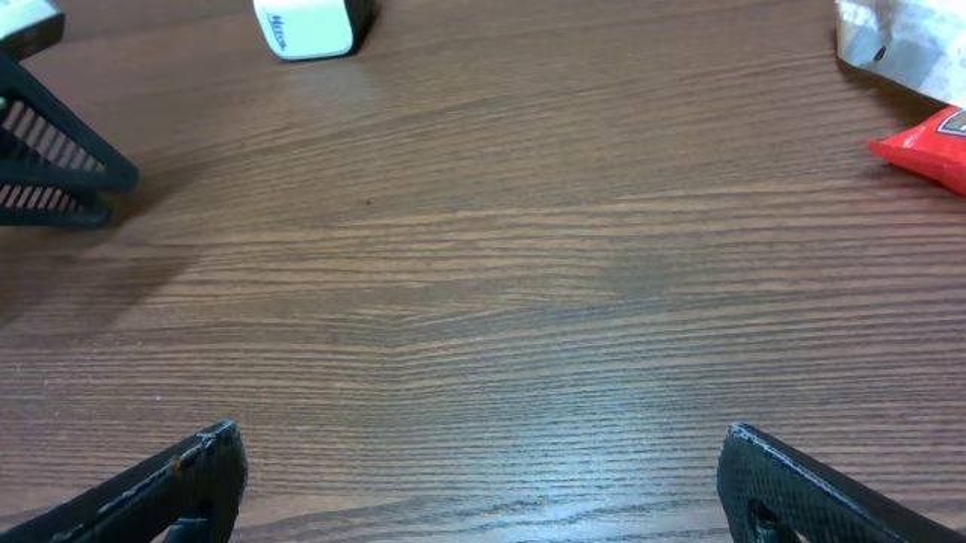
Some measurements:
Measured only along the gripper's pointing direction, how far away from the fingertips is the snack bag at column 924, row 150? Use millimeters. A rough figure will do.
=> 164 mm
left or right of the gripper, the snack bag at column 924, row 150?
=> right
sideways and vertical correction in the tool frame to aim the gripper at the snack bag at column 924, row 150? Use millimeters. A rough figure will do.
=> 212 mm right, 27 mm up
